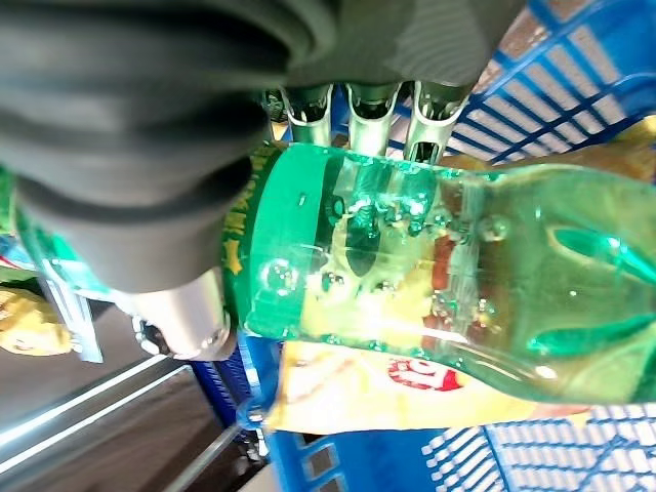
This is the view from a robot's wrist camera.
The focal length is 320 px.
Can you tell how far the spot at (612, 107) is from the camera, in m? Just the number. 0.176
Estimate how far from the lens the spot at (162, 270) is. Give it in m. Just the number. 0.067
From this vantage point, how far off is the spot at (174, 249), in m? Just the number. 0.063
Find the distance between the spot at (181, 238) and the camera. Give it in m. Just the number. 0.061
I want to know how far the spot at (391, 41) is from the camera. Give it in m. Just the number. 0.065
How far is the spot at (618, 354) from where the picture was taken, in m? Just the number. 0.076
